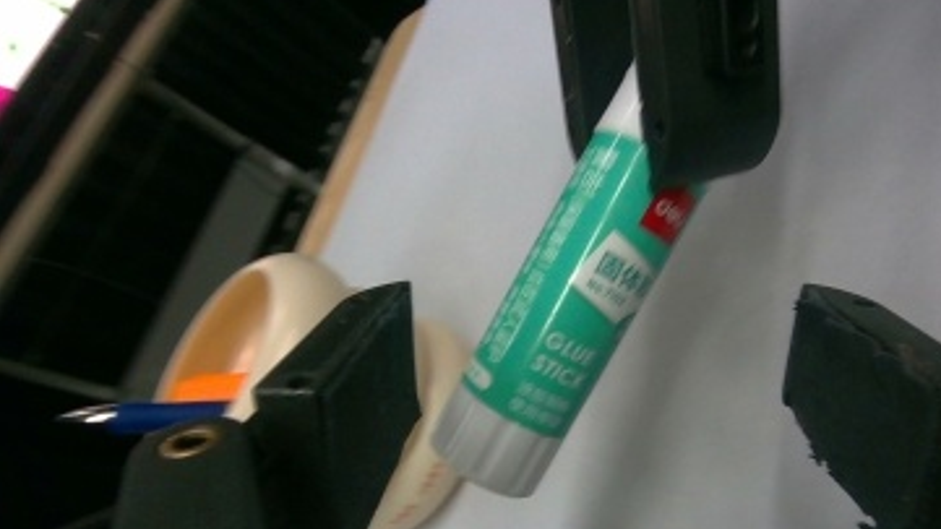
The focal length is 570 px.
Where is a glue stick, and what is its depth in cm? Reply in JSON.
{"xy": [585, 277], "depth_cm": 10.6}
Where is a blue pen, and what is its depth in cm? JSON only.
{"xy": [129, 418], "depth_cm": 20.9}
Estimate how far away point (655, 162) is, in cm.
10.0
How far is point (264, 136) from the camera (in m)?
2.090
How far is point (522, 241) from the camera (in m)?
0.287
